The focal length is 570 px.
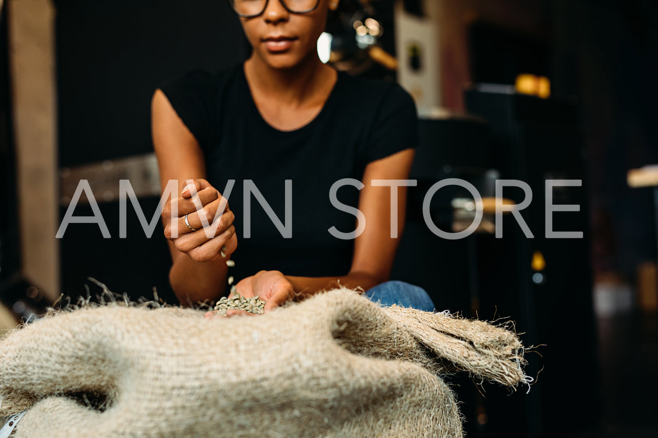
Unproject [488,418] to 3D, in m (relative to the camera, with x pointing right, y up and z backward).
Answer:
(0.60, -0.75, -2.13)

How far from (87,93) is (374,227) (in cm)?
129

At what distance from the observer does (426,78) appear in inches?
152

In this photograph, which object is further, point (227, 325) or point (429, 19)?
point (429, 19)

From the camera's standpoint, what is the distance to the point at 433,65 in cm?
394

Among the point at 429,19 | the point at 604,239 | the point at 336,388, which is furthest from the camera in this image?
the point at 604,239

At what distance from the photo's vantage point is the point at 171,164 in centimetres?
90

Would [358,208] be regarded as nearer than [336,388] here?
No

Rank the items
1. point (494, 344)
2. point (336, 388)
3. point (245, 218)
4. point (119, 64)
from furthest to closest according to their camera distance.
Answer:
point (119, 64) → point (245, 218) → point (494, 344) → point (336, 388)

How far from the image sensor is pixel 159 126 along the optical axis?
3.10 ft

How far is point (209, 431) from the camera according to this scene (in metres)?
0.42

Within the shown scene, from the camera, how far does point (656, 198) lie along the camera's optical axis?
2264 millimetres

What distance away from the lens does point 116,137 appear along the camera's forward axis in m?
1.75

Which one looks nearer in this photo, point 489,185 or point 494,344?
point 494,344

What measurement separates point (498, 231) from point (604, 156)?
4401 mm

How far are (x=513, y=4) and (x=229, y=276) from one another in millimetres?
4971

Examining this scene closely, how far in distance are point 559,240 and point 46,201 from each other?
2.46 metres

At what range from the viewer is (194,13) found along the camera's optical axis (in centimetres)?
157

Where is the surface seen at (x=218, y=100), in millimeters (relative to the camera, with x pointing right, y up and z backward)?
(-188, 201, -962)

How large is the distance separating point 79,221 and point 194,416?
1752 millimetres

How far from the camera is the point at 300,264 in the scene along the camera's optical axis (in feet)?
3.03

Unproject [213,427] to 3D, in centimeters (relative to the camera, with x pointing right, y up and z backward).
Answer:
(-9, -15, -42)

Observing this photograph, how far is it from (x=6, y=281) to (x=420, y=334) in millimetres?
2096
